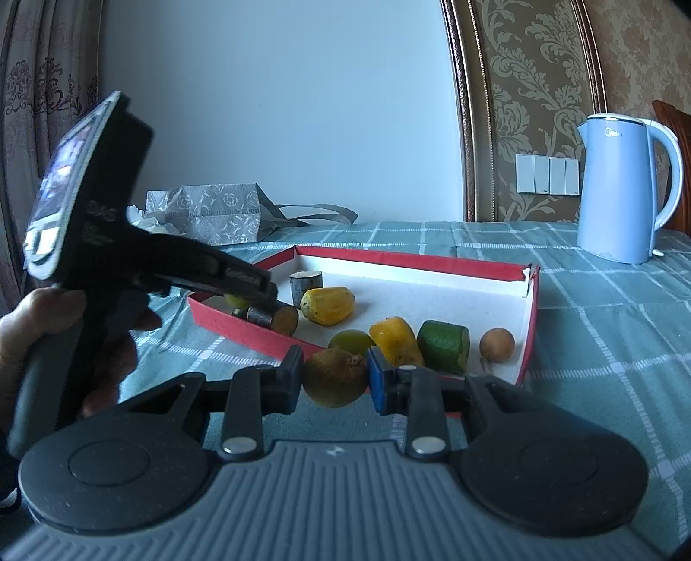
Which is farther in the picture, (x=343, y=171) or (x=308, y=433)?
(x=343, y=171)

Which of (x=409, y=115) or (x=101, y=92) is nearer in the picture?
(x=409, y=115)

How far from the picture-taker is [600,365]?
0.185 m

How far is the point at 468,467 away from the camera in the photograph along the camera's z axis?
0.155 ft

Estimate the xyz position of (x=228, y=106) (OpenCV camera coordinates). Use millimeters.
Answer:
(-308, -491, 816)

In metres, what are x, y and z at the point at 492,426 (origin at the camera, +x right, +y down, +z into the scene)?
(0.034, 0.033, 0.058)

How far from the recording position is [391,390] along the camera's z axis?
0.307 feet

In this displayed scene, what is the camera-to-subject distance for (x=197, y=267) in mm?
150

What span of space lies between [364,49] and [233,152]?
18.48 inches

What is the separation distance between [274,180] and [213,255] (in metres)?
0.755

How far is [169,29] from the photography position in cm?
75.6

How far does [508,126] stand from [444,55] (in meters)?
0.233

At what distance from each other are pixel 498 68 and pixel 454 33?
12.9 centimetres

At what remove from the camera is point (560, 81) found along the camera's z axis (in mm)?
518

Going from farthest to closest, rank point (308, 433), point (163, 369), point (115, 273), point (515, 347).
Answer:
point (163, 369) → point (515, 347) → point (308, 433) → point (115, 273)

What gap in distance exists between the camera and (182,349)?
0.943 ft

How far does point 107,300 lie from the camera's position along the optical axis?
13.4 centimetres

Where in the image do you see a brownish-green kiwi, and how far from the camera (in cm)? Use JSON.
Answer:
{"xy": [335, 377], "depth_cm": 12.2}
